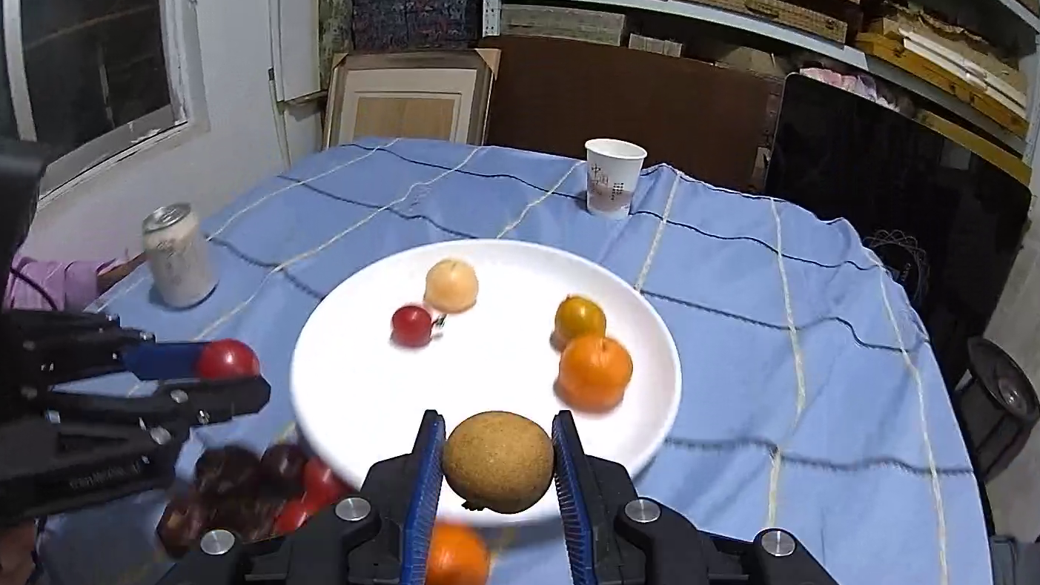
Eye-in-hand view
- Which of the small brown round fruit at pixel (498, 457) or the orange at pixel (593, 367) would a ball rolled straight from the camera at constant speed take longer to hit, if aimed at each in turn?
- The orange
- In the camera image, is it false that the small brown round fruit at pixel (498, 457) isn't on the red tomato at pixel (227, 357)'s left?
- No
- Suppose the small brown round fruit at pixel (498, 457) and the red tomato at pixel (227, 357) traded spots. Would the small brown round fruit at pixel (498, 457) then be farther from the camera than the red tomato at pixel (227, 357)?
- Yes
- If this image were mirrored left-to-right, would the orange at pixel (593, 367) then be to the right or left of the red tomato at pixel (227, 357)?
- Left
